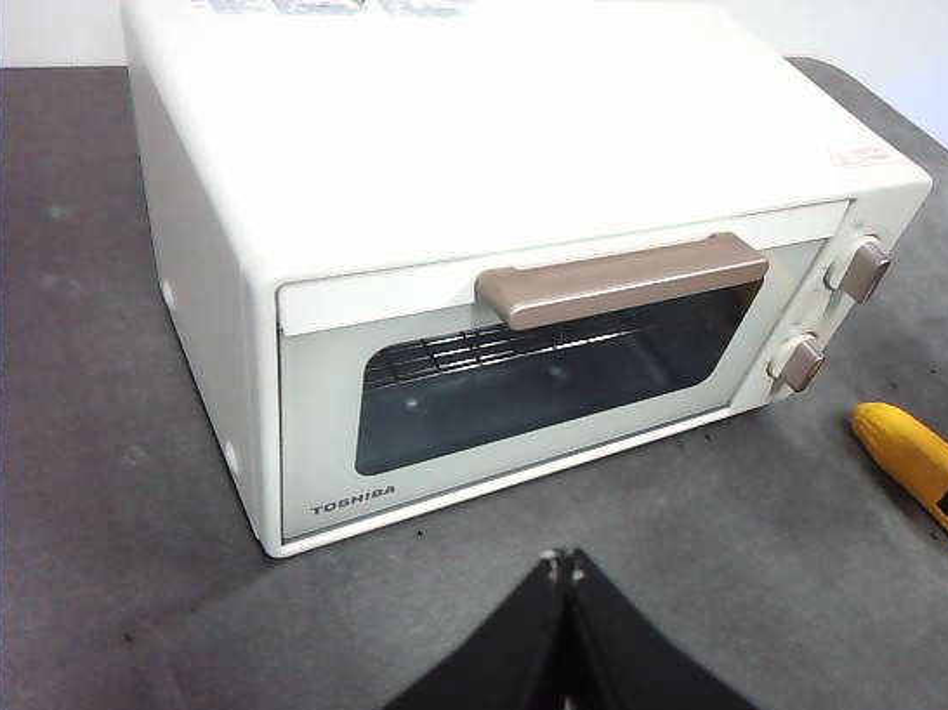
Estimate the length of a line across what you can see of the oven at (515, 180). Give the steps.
Actual span ~ 38.8 cm
Endpoints: (161, 293), (817, 85)
Span in the image = sqrt((817 - 161)**2 + (293 - 85)**2) = 688 px
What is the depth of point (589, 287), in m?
0.30
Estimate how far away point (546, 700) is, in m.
0.10
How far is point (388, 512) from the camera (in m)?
0.40
